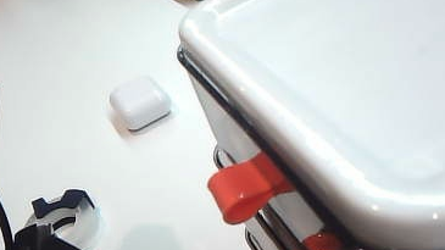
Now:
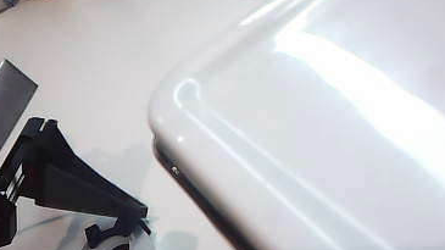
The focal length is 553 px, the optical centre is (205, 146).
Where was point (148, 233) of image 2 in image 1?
[92, 207]
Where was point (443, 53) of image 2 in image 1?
[367, 33]
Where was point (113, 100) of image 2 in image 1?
[56, 91]
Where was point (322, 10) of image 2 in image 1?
[283, 3]
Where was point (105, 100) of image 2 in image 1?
[47, 91]
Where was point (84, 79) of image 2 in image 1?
[25, 71]
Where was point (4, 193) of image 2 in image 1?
out of view
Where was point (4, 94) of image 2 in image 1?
moved
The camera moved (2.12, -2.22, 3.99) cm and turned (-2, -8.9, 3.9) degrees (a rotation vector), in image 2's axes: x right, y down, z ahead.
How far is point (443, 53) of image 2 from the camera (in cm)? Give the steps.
In image 1: (367, 33)
Lens distortion: small
With the camera's turn undone = (367, 33) rotated by (2, 8.9, -3.9) degrees = (458, -9)
Parallax in y = -9 − 53 = -62 px
Pixels from centre = -9 − 146 = -155 px
Depth = (focal length × move down − pixels from centre × move ahead) ÷ parallax = (553 × (-2.22) − (-155) × 3.99) ÷ (-62) = (-1227.66 − (-618.45)) ÷ (-62) = -609.21 ÷ (-62) = 9.8 cm
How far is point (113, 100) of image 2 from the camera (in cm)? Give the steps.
In image 1: (56, 91)
Lens distortion: small
With the camera's turn undone = (56, 91) rotated by (2, 8.9, -3.9) degrees = (141, 80)
Parallax in x = 141 − 113 = 28 px
Pixels from centre = 141 − 205 = -64 px
Depth = (focal length × move right − pixels from centre × move ahead) ÷ parallax = (553 × 2.12 − (-64) × 3.99) ÷ 28 = (1172.36 − (-255.36)) ÷ 28 = 1427.72 ÷ 28 = 51.0 cm
